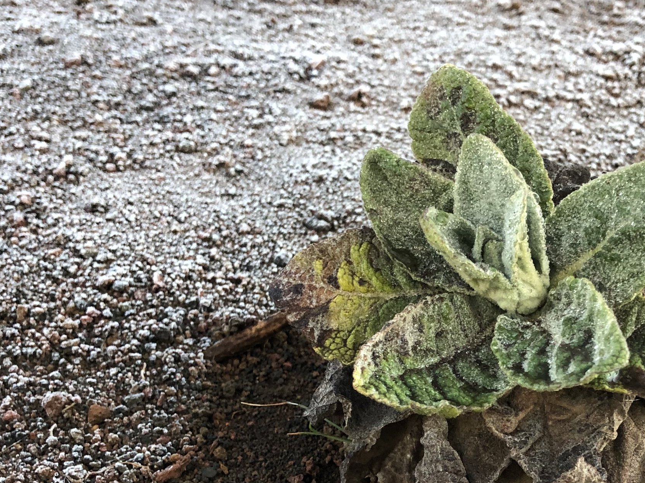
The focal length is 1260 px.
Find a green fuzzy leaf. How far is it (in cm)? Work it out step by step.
Location: (493, 230)
Endpoints: (464, 141), (518, 312)
Apparent size = √((518 − 464)² + (312 − 141)²) = 179 px
Actual size ≈ 8.2 cm
Distance from the camera = focal length × actual size / apparent size = 1260 × 8.2 / 179 = 57.7 cm
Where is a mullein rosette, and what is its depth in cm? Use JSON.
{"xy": [517, 342], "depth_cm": 56.4}
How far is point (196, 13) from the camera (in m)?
1.13
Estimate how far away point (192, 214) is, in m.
0.89
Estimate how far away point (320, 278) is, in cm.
62.9
